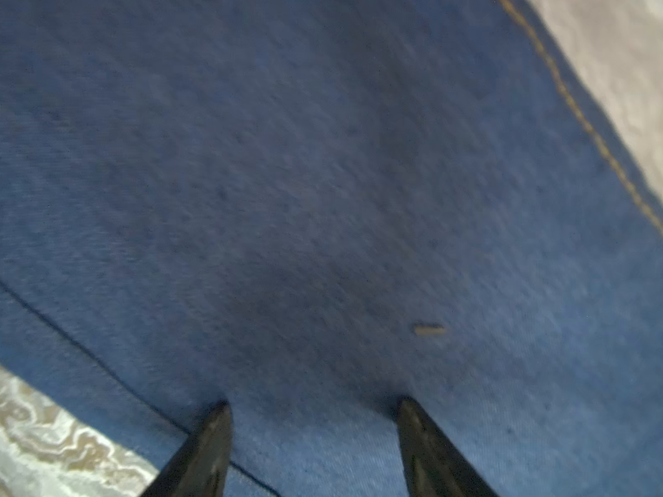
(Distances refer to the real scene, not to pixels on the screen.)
- distance between the spot at (367, 267) and the spot at (258, 422): 61 millimetres
- estimated depth of the spot at (310, 328): 88 millimetres
- the spot at (191, 393) z-depth: 88 millimetres
- estimated depth of the spot at (188, 67): 69 millimetres
